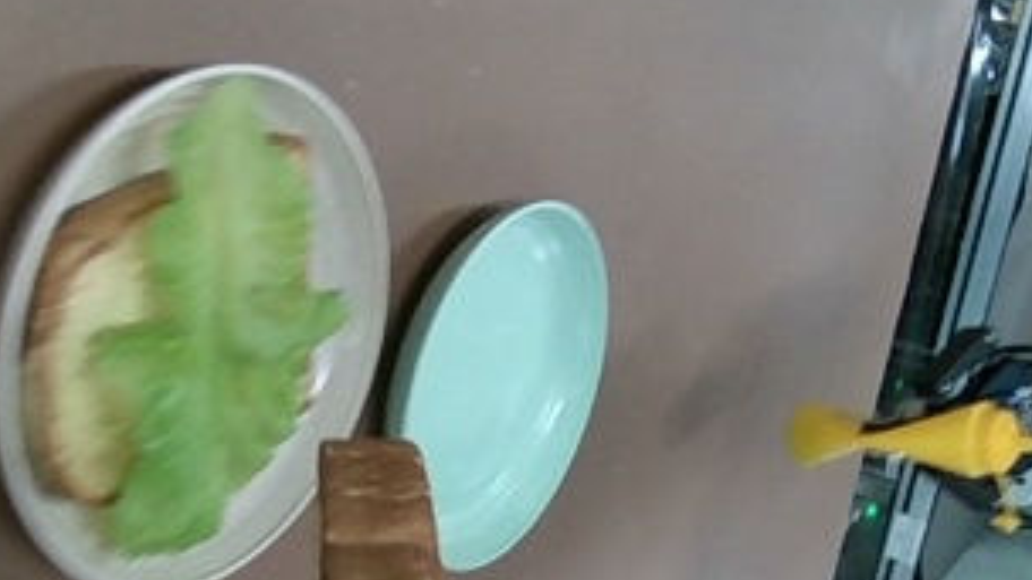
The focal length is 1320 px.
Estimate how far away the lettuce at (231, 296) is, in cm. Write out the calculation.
Actual span ≈ 15.7 cm
Opposite edges: (136, 555), (284, 154)
Span in pixels = √((284 − 136)² + (555 − 154)²) = 427 px
Depth = focal length × actual span / span in pixels = 1320 × 15.7 / 427 = 48.5 cm
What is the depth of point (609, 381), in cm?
88.3
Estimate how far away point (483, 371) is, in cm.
71.6
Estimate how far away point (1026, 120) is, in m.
2.12
